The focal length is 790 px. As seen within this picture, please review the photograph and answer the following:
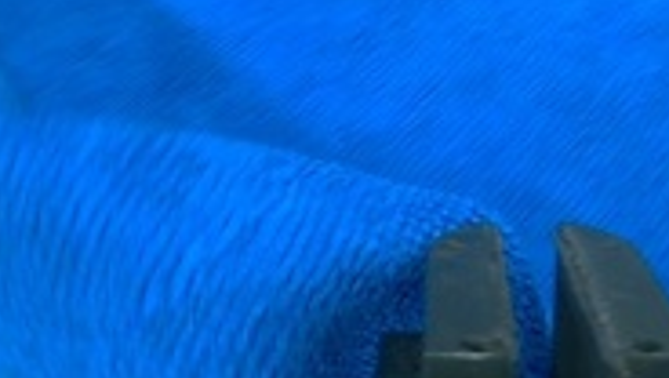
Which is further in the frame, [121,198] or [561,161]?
[561,161]

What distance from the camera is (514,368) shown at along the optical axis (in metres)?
0.073

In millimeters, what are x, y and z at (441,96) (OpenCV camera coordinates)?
(24, -20, 169)

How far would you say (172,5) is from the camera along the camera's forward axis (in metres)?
0.200

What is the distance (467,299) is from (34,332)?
2.44 inches

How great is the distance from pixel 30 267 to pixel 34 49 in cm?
10.3

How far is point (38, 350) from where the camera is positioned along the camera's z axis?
11.3 cm

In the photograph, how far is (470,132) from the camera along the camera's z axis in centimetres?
16.3

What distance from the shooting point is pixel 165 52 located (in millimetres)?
193

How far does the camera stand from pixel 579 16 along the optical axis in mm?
172

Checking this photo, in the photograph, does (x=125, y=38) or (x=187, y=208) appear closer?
(x=187, y=208)

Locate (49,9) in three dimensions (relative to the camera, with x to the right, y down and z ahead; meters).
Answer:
(-0.068, -0.044, 0.209)

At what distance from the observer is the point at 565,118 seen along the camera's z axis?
160 mm

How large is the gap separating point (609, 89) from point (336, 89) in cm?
5.9

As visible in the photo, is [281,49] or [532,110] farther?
[281,49]

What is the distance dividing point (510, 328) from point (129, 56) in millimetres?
141

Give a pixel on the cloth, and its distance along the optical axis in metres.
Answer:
(634, 41), 0.166 metres

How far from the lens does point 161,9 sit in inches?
7.90
